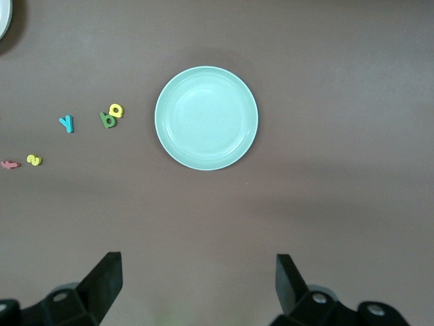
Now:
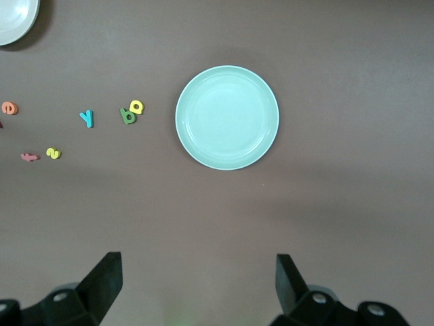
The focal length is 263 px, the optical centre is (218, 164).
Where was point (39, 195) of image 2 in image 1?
[22, 203]
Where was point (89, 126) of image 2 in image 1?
[69, 131]
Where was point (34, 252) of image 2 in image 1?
[19, 260]
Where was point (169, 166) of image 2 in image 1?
[151, 169]
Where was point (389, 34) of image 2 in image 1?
[363, 30]
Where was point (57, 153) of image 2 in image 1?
[38, 159]
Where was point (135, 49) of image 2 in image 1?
[112, 52]
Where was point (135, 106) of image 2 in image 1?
[114, 109]
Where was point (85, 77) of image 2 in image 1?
[63, 82]
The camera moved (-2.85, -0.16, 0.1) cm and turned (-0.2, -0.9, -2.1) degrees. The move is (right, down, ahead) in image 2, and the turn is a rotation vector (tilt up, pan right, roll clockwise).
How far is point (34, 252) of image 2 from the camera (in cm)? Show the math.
Same point in image 1: (19, 260)
Lens distortion: small
Without the rotation = (19, 260) rotated by (0.2, 0.9, 2.1) degrees = (22, 251)
Shift in x = 22 − 34 = -12 px
Pixels from centre = 22 − 218 = -196 px
Depth = (focal length × move right − pixels from centre × move ahead) ÷ shift = (263 × (-2.85) − (-196) × 0.1) ÷ (-12) = (-749.55 − (-19.6)) ÷ (-12) = -729.95 ÷ (-12) = 60.8 cm
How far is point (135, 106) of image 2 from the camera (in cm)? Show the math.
Same point in image 1: (114, 109)
Lens distortion: small
Without the rotation = (114, 109) rotated by (0.2, 0.9, 2.1) degrees = (121, 105)
Shift in x = 121 − 135 = -14 px
Pixels from centre = 121 − 218 = -97 px
Depth = (focal length × move right − pixels from centre × move ahead) ÷ shift = (263 × (-2.85) − (-97) × 0.1) ÷ (-14) = (-749.55 − (-9.7)) ÷ (-14) = -739.85 ÷ (-14) = 52.8 cm
